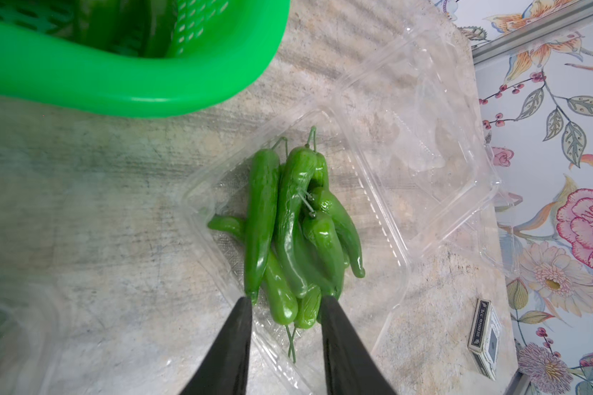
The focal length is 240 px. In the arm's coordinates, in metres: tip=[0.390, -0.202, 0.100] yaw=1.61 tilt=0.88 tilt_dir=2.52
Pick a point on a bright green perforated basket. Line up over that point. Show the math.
Bright green perforated basket: at (6, 57)
Going straight down, the gripper lands at: (211, 274)
Offset right in the picture ≈ -0.082 m
Offset up in the picture ≈ 0.065 m
Picture right, in the arm's axes = (cos(yaw), sin(yaw)) = (cos(1.61), sin(1.61)) = (-0.039, 0.999)
Picture up, in the arm's axes = (-sin(yaw), cos(yaw)) = (-0.999, -0.039)
Move = offset right × picture right + offset up × picture up = -0.082 × (-0.039, 0.999) + 0.065 × (-0.999, -0.039) = (-0.062, -0.084) m
Goal = tip + move = (0.390, -0.202) + (-0.062, -0.084) = (0.328, -0.286) m
Length of the move = √((-0.062)² + (-0.084)²) = 0.104 m
Lined up already (within 0.02 m)? 0.104 ≥ 0.02, so no
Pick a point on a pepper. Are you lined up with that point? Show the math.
Pepper: at (326, 203)
Going straight down, the gripper lands at: (211, 274)
Offset right in the picture ≈ 0.059 m
Offset up in the picture ≈ 0.045 m
Picture right, in the arm's axes = (cos(yaw), sin(yaw)) = (cos(1.61), sin(1.61)) = (-0.039, 0.999)
Picture up, in the arm's axes = (-sin(yaw), cos(yaw)) = (-0.999, -0.039)
Move = offset right × picture right + offset up × picture up = 0.059 × (-0.039, 0.999) + 0.045 × (-0.999, -0.039) = (-0.047, 0.057) m
Goal = tip + move = (0.390, -0.202) + (-0.047, 0.057) = (0.343, -0.145) m
Length of the move = √((-0.047)² + 0.057²) = 0.074 m
Lined up (within 0.02 m)? 0.074 ≥ 0.02, so no
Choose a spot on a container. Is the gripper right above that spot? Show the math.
Container: at (412, 175)
Going straight down, the gripper lands at: (211, 274)
Offset right in the picture ≈ 0.285 m
Offset up in the picture ≈ 0.095 m
Picture right, in the arm's axes = (cos(yaw), sin(yaw)) = (cos(1.61), sin(1.61)) = (-0.039, 0.999)
Picture up, in the arm's axes = (-sin(yaw), cos(yaw)) = (-0.999, -0.039)
Move = offset right × picture right + offset up × picture up = 0.285 × (-0.039, 0.999) + 0.095 × (-0.999, -0.039) = (-0.106, 0.281) m
Goal = tip + move = (0.390, -0.202) + (-0.106, 0.281) = (0.284, 0.079) m
Length of the move = √((-0.106)² + 0.281²) = 0.300 m
Lined up (within 0.02 m)? 0.300 ≥ 0.02, so no
